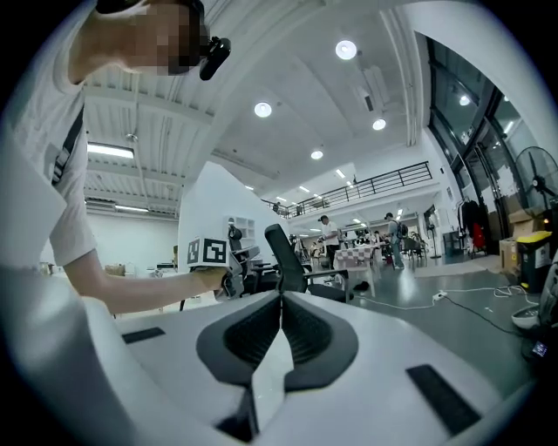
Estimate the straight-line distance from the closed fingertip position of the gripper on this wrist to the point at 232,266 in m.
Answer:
0.213

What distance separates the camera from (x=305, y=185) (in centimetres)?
823.2

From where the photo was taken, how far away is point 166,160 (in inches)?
77.38

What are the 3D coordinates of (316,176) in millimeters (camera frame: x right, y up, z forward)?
(1970, 2907, 7091)

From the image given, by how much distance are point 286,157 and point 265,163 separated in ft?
4.132

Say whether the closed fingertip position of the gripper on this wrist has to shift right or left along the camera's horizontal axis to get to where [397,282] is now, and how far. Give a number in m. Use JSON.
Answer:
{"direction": "right", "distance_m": 2.309}

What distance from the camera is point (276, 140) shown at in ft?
18.319

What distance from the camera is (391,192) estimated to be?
4602mm

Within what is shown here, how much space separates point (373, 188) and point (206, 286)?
684.4 cm

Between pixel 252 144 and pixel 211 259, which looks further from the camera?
pixel 252 144

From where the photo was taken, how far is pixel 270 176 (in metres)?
8.487

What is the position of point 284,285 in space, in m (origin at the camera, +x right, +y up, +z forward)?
(0.028, -0.509, 1.099)

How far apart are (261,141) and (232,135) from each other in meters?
1.391

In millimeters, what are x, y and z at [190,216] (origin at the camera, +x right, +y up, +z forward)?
(-1929, 231, 2465)

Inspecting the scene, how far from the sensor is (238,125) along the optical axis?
4.486 meters

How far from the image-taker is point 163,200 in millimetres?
3354

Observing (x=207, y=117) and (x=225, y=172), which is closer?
(x=207, y=117)

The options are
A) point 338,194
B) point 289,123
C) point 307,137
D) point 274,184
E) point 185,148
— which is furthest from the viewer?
point 274,184

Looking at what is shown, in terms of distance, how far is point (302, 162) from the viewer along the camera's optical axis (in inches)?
287.05

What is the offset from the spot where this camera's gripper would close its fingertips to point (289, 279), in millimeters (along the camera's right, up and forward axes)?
(69, -374, 931)

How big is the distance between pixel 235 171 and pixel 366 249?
7.854m

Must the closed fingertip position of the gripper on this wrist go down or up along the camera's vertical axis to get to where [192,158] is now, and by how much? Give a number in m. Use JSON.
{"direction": "up", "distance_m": 1.369}

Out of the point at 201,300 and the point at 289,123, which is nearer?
the point at 201,300

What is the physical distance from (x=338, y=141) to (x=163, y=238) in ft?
29.010

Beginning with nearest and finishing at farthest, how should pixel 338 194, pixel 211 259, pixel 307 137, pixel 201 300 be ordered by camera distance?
pixel 211 259, pixel 201 300, pixel 307 137, pixel 338 194

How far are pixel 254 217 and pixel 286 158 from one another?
4.428m

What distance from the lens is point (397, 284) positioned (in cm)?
190.8
